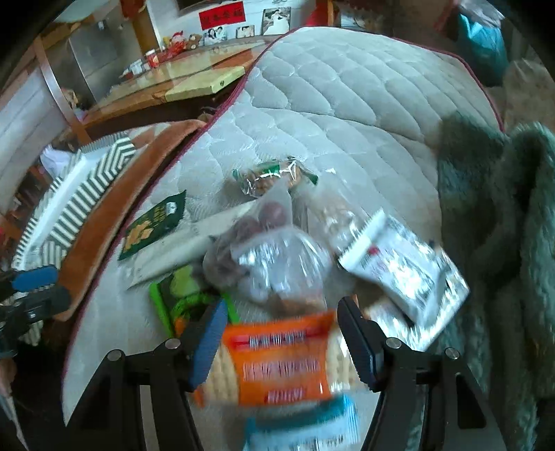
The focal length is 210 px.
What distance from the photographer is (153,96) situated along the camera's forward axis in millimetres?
412

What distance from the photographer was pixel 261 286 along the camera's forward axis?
105 millimetres

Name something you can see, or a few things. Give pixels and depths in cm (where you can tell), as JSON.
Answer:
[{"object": "blue-white packet", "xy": [312, 430]}, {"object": "orange cracker pack", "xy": [278, 364], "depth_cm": 11.3}, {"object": "silver-white packet", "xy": [399, 267], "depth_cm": 12.8}]

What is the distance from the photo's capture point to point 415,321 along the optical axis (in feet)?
0.395

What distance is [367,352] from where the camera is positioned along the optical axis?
2.71 inches

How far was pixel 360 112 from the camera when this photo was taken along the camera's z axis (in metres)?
0.267

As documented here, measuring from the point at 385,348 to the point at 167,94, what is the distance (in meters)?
0.637

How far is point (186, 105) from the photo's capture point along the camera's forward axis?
436mm

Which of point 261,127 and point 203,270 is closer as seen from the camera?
point 203,270

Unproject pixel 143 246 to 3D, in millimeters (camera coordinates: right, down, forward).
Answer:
(-134, -1, 182)

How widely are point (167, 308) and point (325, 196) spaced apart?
143mm

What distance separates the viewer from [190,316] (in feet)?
0.409

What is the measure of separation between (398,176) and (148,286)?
12.06 inches

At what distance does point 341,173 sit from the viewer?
225mm

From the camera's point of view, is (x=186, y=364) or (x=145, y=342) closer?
(x=186, y=364)

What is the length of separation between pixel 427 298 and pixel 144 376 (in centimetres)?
16.6

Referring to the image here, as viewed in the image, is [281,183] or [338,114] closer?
[281,183]

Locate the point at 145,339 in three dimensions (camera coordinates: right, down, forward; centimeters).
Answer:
(-11.8, 8.2, 15.0)
